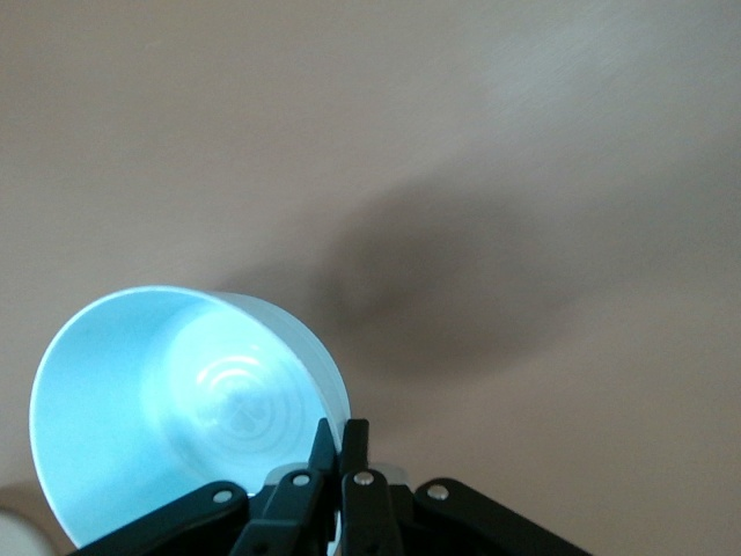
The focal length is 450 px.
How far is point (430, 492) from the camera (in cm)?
10.9
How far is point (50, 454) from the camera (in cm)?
15.1
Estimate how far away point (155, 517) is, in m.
0.10
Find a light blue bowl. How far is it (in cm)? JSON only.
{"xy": [170, 390], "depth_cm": 18.5}
